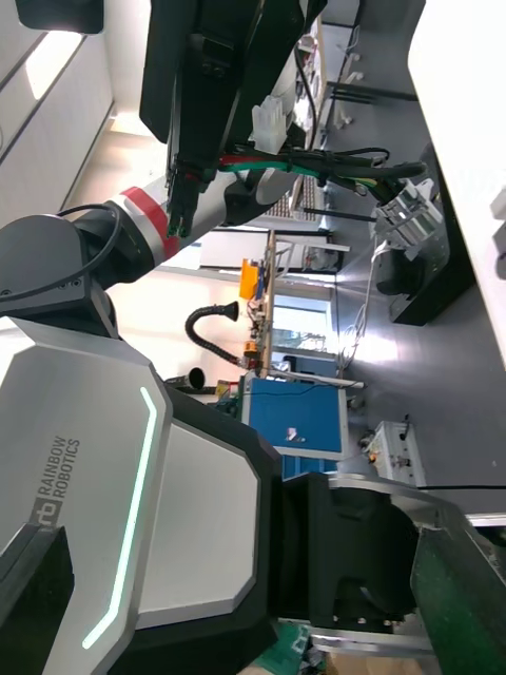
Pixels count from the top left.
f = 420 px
[INFO] depth reading for the point at <337, 558>: 38.3 cm
[INFO] the socket at <406, 214> depth from viewpoint: 23.1 cm
[INFO] spatial distance the point at <129, 95> to the socket at <406, 214>: 525.7 cm
